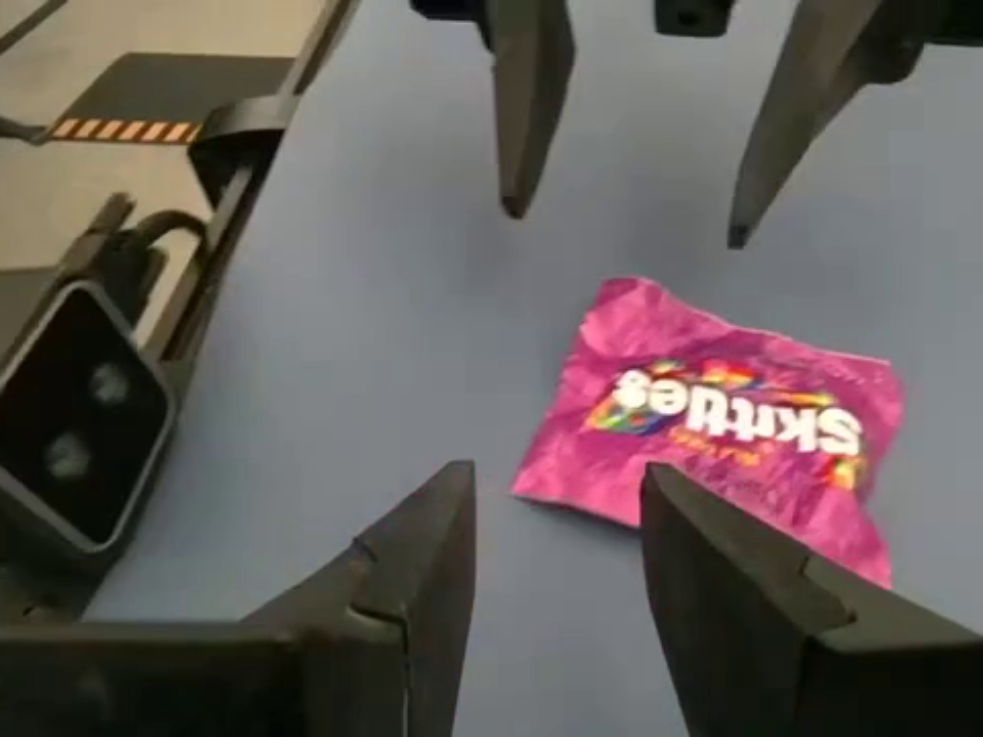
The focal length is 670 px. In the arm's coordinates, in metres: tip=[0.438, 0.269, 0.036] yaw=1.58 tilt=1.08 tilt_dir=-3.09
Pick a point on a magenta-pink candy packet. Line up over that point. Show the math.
Magenta-pink candy packet: at (695, 392)
Going straight down, the gripper lands at: (568, 586)
Gap right in the picture ≈ 0.032 m
Gap up in the picture ≈ 0.045 m
Picture right, in the arm's axes = (cos(yaw), sin(yaw)) = (cos(1.58), sin(1.58)) = (-0.009, 1.000)
Picture up, in the arm's axes = (-sin(yaw), cos(yaw)) = (-1.000, -0.009)
Move = gap right × picture right + gap up × picture up = 0.032 × (-0.009, 1.000) + 0.045 × (-1.000, -0.009) = (-0.045, 0.032) m
Target = tip + move = (0.438, 0.269) + (-0.045, 0.032) = (0.393, 0.301) m
Length of the move = √((-0.045)² + 0.032²) = 0.055 m
Lined up to begin with (within 0.02 m)? 0.055 ≥ 0.02, so no
